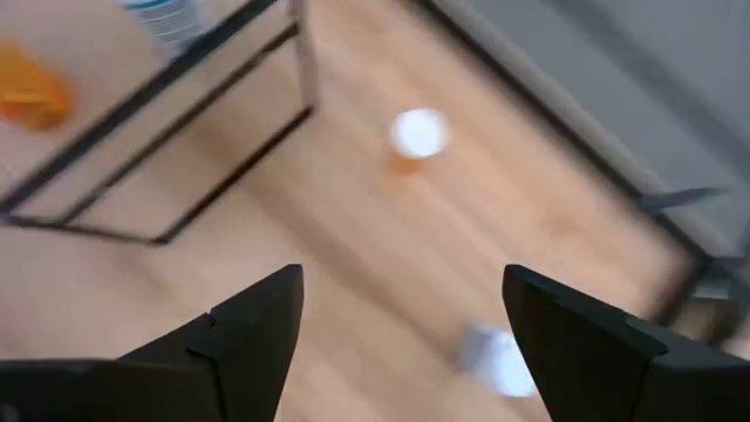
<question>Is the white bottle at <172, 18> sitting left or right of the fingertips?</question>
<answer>I'd say left.</answer>
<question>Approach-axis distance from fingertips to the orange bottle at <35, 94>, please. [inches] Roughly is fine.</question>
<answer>Still 5 in.</answer>
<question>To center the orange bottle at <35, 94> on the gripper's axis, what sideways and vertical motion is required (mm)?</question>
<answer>Aligning the claw with the orange bottle at <35, 94> in the gripper's own frame takes 194 mm left and 44 mm up.</answer>
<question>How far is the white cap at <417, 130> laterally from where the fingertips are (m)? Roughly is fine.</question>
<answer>0.03 m right, more or less.</answer>
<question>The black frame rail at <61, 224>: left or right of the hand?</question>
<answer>Left, that's it.</answer>
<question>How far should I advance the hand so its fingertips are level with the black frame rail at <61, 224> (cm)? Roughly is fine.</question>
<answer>11 cm.</answer>
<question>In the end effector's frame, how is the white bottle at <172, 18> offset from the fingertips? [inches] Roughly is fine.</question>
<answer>The TCP reaches the white bottle at <172, 18> after a tool-frame translation of 5 in left, 3 in up and 5 in forward.</answer>
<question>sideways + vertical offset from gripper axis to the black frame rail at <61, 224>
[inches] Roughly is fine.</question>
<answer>Move the gripper 8 in left and 1 in down.</answer>
